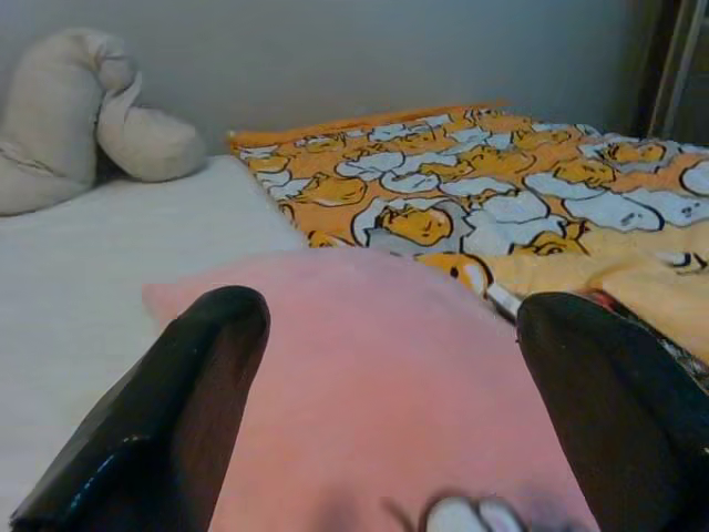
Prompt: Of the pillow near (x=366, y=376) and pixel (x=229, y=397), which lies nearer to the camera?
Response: The closer one is pixel (x=229, y=397).

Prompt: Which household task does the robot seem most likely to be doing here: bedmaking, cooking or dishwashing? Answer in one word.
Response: Bedmaking

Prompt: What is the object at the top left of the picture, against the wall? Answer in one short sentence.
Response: It is a pale, soft, stuffed cushion that is bent over.

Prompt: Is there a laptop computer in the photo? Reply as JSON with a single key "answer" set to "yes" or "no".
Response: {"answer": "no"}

